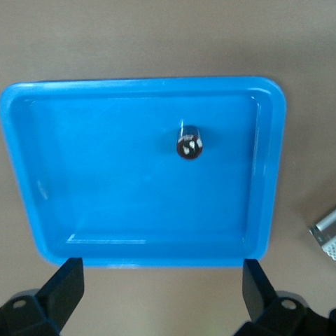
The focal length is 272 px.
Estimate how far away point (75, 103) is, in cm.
33.6
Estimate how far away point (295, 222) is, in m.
0.40
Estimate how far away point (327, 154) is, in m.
0.36
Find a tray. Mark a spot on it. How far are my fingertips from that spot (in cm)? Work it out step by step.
Where the fingertips would meet: at (163, 273), depth ≈ 16.4 cm
Tray: at (143, 83), depth ≈ 29.8 cm
Forward = object depth - fingertip depth = 29.8 - 16.4 = 13.4 cm
Right of the fingertips ≈ -3.0 cm
Down from the fingertips ≈ -15.8 cm
Total distance = √(forward² + right² + down²) = √(13.4² + (-3.0)² + (-15.8)²) = 20.9 cm
